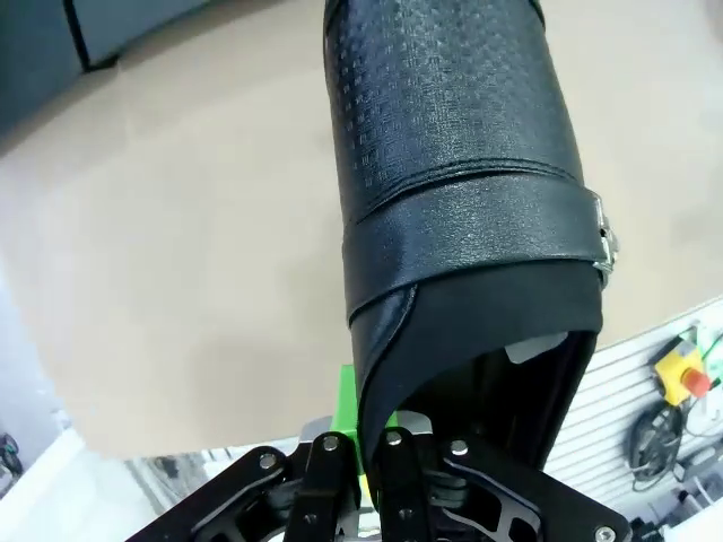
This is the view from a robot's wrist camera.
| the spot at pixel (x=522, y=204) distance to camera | 8.4 centimeters |
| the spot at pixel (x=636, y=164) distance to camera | 32.8 centimeters |
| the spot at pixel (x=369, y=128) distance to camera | 9.7 centimeters |
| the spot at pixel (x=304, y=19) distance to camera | 29.6 centimeters |
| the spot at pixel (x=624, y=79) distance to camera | 30.7 centimeters |
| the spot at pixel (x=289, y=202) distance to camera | 33.7 centimeters |
